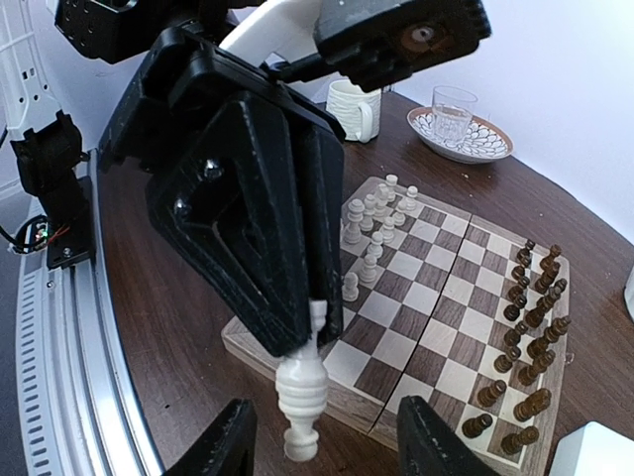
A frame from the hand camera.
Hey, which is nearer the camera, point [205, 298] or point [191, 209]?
Point [191, 209].
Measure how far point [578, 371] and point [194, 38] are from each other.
403 mm.
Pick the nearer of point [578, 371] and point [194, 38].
Point [194, 38].
